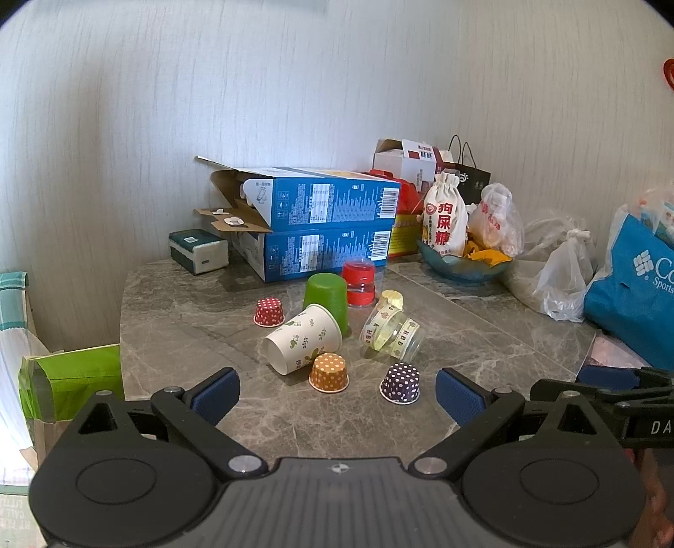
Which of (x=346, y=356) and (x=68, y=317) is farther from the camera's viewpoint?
(x=68, y=317)

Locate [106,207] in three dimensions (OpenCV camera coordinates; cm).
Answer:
(-51.7, -20.7, 54.5)

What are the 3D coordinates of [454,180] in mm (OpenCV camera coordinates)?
(270, -273, 648)

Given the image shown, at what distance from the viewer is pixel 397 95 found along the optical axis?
84.5cm

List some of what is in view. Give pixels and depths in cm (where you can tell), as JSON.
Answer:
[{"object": "tissue pack", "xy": [197, 250], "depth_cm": 58.4}, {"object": "ribbon", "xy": [404, 340], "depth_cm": 38.8}, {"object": "grey marble table", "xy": [294, 421], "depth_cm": 31.0}, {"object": "blue bag", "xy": [632, 287]}, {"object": "white leaf-print paper cup", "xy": [301, 344], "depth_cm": 35.8}, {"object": "green cup", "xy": [326, 297], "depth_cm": 42.4}]

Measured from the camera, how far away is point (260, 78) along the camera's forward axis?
24.12 inches

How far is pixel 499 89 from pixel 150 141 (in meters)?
1.103

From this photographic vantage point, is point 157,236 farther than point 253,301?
Yes

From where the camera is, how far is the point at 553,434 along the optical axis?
0.202ft

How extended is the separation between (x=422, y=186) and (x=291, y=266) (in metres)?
0.542

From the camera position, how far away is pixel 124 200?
0.565 metres

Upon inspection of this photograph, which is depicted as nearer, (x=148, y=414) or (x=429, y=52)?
(x=148, y=414)

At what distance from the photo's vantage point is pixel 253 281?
0.599 meters

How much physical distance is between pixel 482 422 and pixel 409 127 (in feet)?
3.531

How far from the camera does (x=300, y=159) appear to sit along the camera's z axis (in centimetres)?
78.2

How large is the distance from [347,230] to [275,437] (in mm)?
458

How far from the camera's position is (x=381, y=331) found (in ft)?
1.303

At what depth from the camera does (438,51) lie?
2.746 ft
